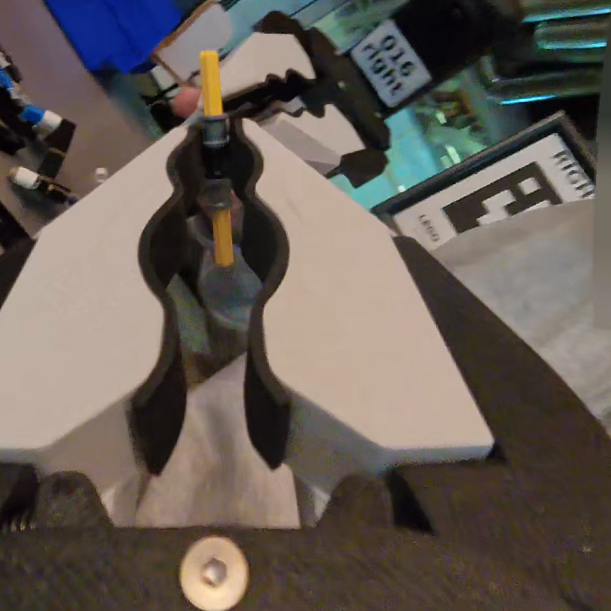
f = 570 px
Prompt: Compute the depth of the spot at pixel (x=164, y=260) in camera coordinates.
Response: roughly 9.7 cm

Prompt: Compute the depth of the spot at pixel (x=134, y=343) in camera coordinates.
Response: roughly 7.7 cm

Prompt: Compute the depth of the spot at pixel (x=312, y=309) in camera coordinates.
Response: roughly 8.5 cm

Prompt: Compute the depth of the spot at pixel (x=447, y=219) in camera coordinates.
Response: roughly 87.6 cm

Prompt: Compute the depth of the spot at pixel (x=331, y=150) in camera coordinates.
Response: roughly 22.5 cm

